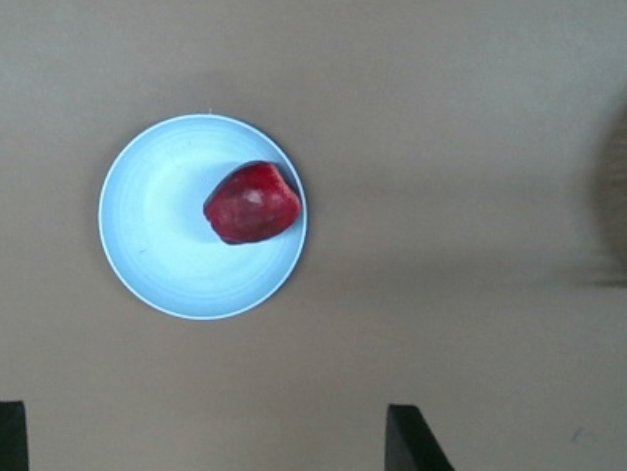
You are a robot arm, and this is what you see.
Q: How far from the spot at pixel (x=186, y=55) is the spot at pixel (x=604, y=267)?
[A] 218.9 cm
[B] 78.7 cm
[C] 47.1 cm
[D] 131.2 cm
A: C
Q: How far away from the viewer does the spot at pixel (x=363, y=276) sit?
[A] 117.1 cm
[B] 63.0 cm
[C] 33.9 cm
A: B
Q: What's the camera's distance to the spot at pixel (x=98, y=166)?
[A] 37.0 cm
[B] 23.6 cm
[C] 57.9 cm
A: C
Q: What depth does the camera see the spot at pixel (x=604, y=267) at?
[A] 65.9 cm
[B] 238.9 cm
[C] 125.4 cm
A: A
